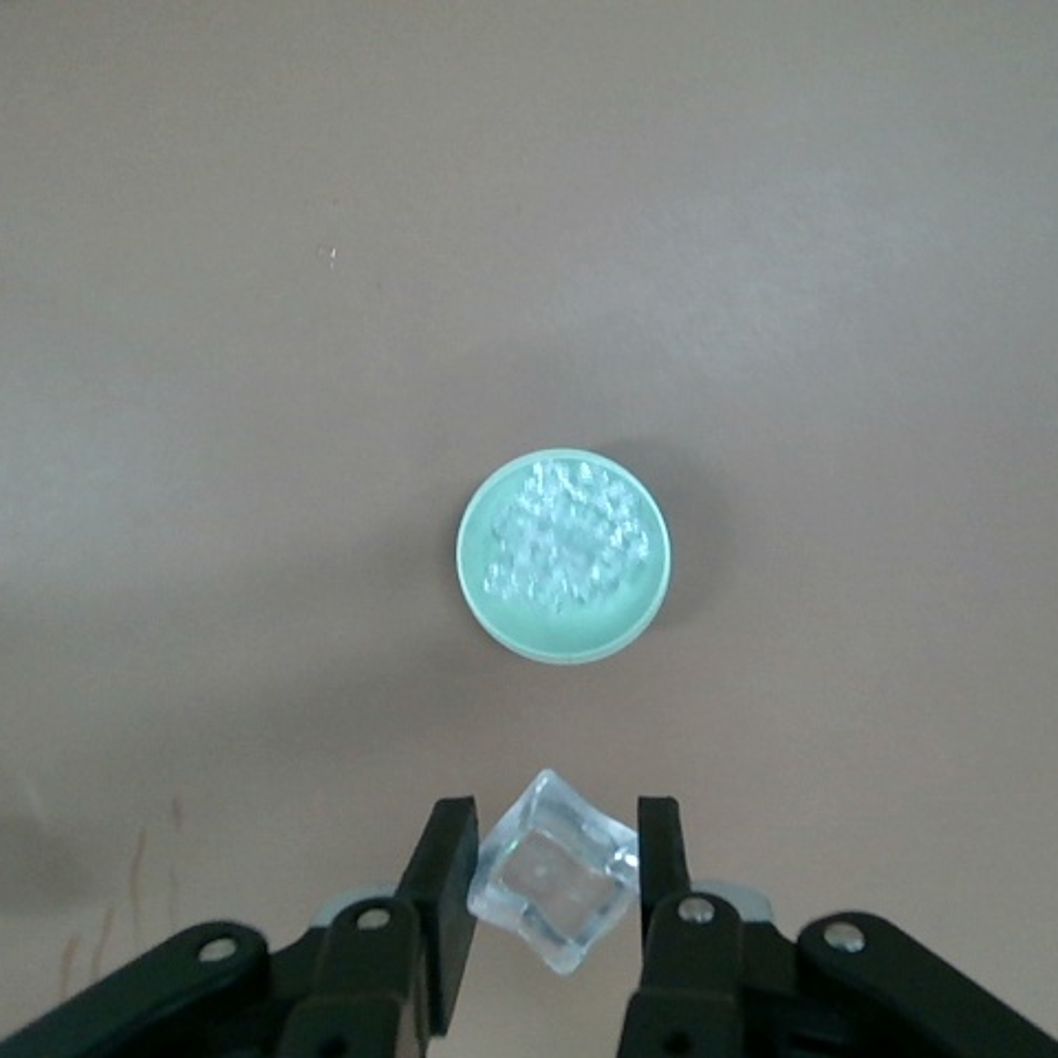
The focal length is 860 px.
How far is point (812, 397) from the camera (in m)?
0.566
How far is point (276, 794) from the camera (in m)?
0.619
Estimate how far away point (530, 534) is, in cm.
56.2
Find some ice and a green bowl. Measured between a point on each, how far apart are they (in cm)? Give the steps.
Ice: pixel (558, 865), depth ≈ 17.0 cm
Green bowl: pixel (585, 633), depth ≈ 56.5 cm
Offset across the image ≈ 0.7 cm
Depth offset = 56.5 - 17.0 = 39.5 cm
Distance = sqrt(offset across the image^2 + depth offset^2) = sqrt(0.7^2 + 39.5^2) = 39.5 cm
